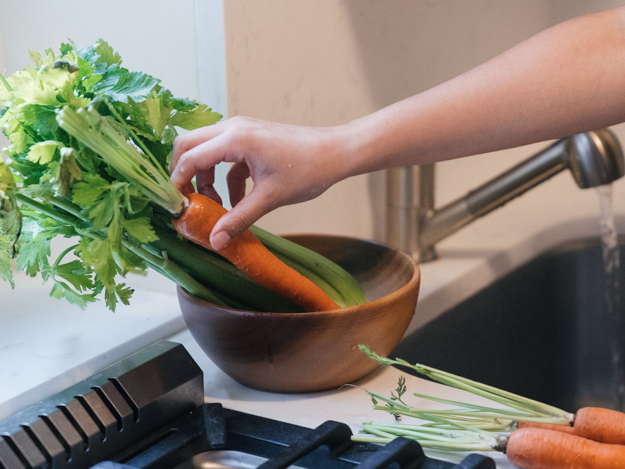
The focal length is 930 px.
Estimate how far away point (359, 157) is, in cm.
84.2
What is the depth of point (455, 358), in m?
1.207
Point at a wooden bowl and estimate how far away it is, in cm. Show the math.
Location: (313, 334)
Opposite edges: (212, 360), (418, 287)
Size in the image = √((418 − 212)² + (360 − 287)²) = 219 px
Physical size ≈ 20.1 cm
Depth = focal length × physical size / size in the image = 930 × 20.1 / 219 = 85.4 cm
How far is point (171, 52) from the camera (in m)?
1.058
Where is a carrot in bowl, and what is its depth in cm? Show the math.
Location: (249, 256)
Opposite edges: (184, 209), (338, 308)
Size in the image = √((338 − 184)² + (308 − 209)²) = 183 px
Physical size ≈ 17.2 cm
Depth = focal length × physical size / size in the image = 930 × 17.2 / 183 = 87.4 cm
